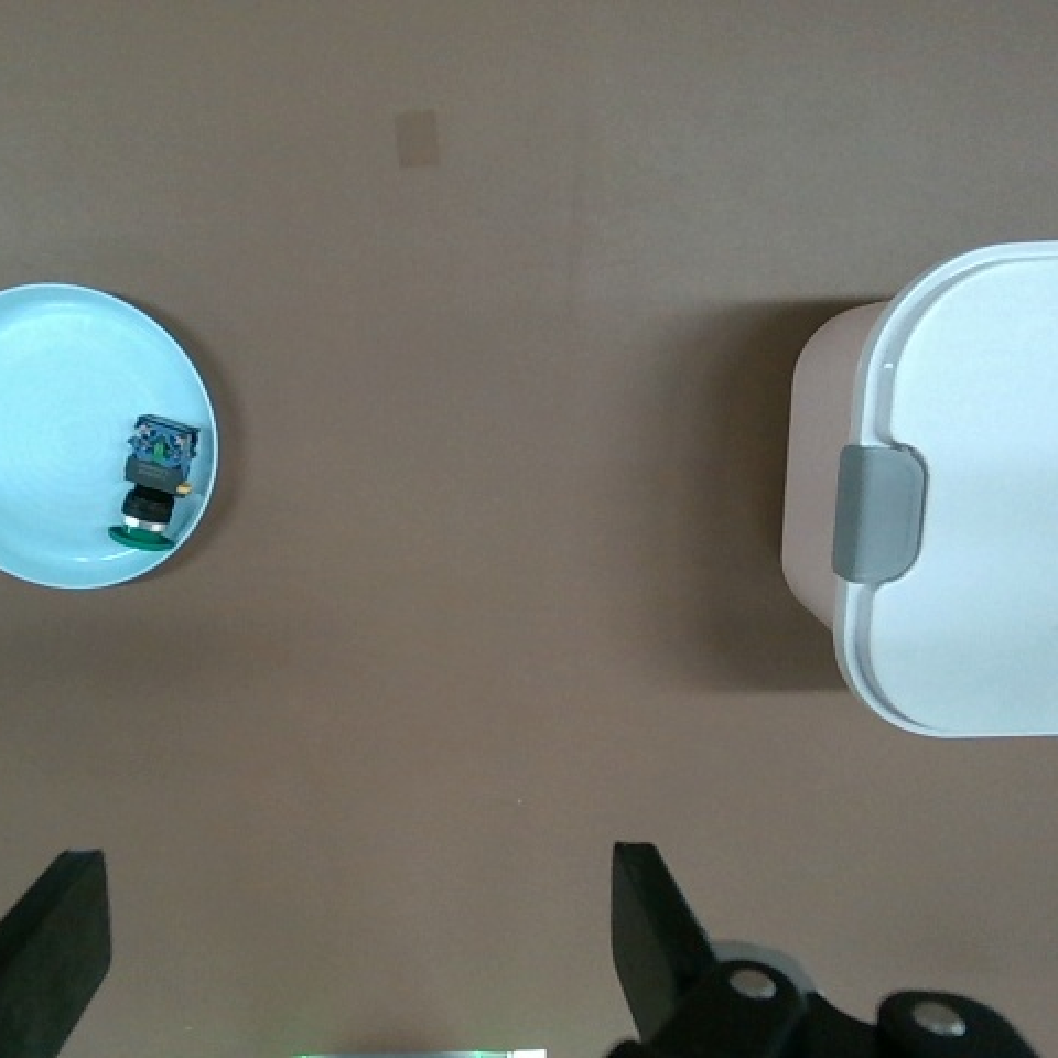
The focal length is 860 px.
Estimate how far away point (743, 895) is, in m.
0.614
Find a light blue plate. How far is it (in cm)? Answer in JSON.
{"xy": [31, 386], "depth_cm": 52.0}
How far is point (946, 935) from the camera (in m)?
0.625
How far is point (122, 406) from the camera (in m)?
0.523
